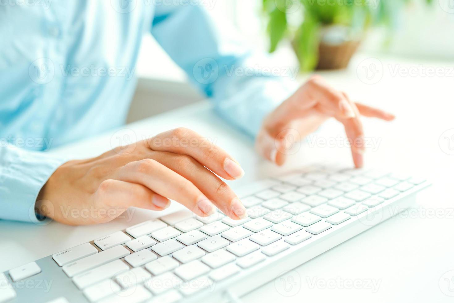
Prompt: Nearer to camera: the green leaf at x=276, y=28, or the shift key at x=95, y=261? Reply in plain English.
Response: Looking at the green leaf at x=276, y=28 and the shift key at x=95, y=261, what sits nearer the lens is the shift key.

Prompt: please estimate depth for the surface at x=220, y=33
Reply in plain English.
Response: The distance from the camera to the surface at x=220, y=33 is 64.2 cm.

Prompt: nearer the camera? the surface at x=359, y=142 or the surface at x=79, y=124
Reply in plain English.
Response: Between the surface at x=359, y=142 and the surface at x=79, y=124, the lens is nearest to the surface at x=359, y=142.

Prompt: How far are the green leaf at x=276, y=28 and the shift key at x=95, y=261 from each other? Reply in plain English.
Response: From the green leaf at x=276, y=28 to the shift key at x=95, y=261 it is 55.7 cm.

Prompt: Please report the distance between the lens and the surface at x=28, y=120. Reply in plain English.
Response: Relative to the camera, the surface at x=28, y=120 sits at a depth of 55.7 cm.

